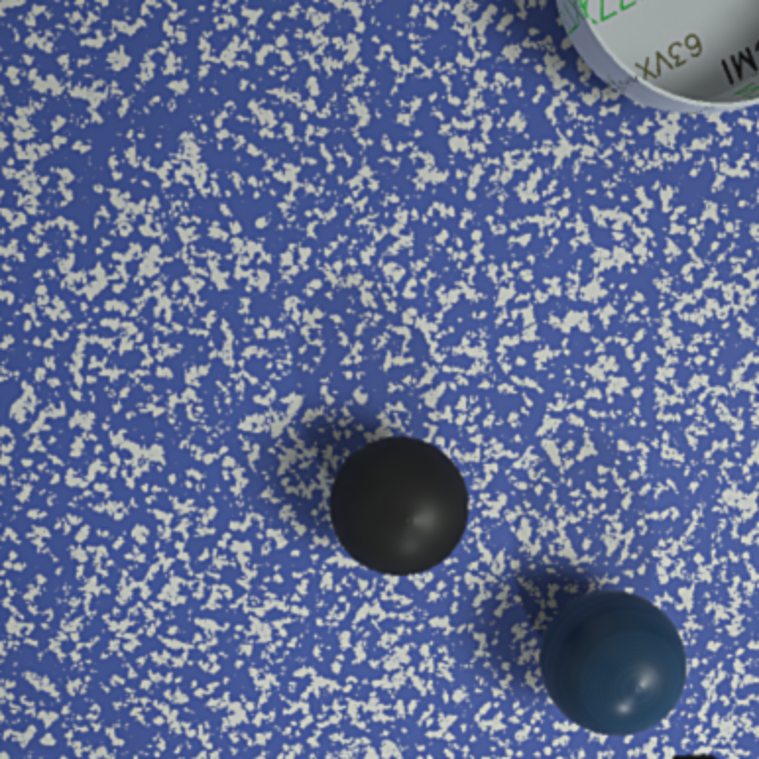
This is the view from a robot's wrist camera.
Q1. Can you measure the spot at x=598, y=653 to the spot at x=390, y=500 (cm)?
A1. roughly 9.8 cm

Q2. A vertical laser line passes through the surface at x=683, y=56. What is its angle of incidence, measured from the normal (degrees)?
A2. roughly 0°

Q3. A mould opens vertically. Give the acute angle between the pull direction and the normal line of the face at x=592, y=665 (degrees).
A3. roughly 38°

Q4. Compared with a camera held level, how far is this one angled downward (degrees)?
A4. roughly 82°

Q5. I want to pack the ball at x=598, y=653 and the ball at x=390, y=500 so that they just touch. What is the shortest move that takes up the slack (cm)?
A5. roughly 5.2 cm

